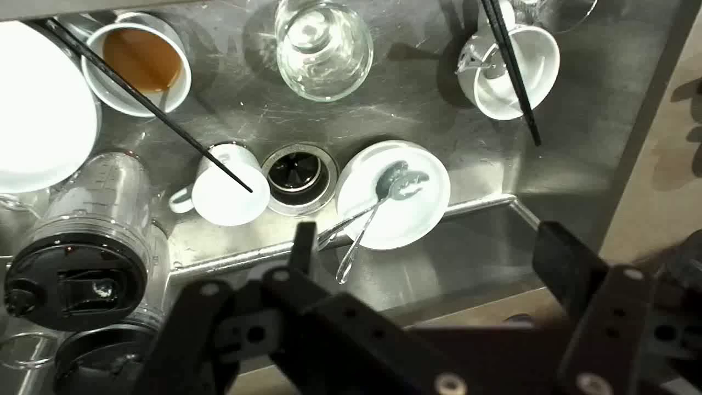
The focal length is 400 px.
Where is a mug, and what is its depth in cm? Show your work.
Pixel: (233, 208)
Opposite edges: (197, 170), (256, 217)
Apparent size = sqrt((256 - 197)^2 + (217 - 170)^2) = 75 px
Real size ≈ 9.8 cm
Distance from the camera = focal length * real size / apparent size = 400 * 9.8 / 75 = 52.3 cm
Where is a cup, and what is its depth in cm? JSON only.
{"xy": [123, 103], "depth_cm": 43.9}
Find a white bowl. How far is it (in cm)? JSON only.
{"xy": [425, 213], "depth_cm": 64.6}
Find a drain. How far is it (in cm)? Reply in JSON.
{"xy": [296, 175], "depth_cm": 63.4}
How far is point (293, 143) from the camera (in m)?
0.59
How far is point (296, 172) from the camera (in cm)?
63.0
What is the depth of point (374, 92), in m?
0.57
